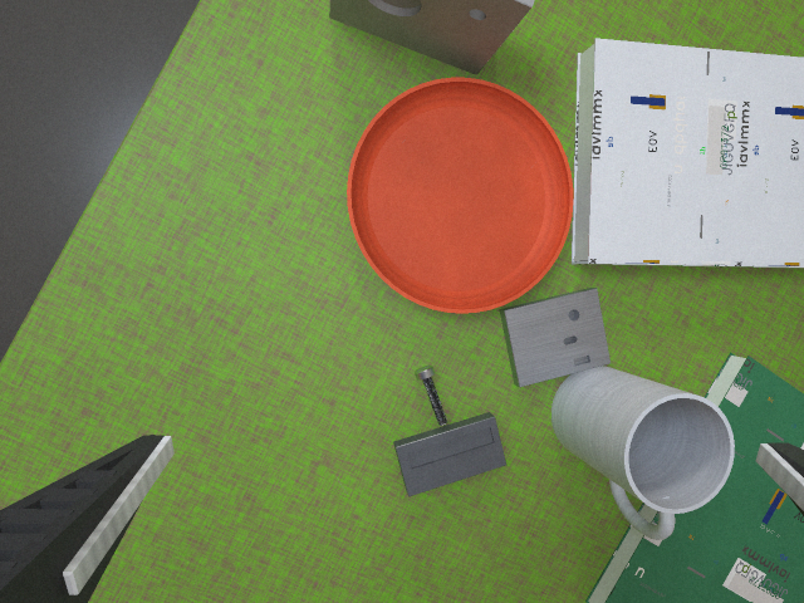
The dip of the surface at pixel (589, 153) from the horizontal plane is 89 deg.
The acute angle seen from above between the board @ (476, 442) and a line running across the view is 14 deg.
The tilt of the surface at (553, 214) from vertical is 52 deg.
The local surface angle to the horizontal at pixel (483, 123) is 0 deg.
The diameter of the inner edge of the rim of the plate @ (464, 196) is 7 in.
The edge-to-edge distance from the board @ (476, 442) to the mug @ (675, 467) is 2 in.
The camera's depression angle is 80 deg.
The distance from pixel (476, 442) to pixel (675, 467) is 6 in.
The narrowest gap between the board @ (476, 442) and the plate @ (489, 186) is 3 in.
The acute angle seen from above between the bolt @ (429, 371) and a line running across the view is 70 deg.
